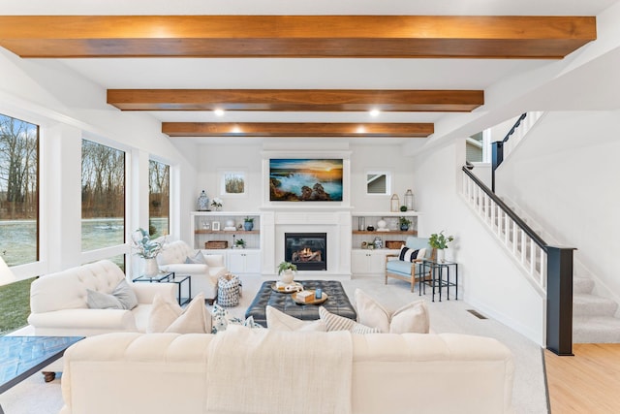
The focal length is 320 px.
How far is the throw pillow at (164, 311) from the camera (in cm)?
211.7
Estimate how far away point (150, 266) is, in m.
4.30
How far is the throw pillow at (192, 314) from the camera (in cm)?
202.2
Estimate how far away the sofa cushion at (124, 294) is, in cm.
333.0
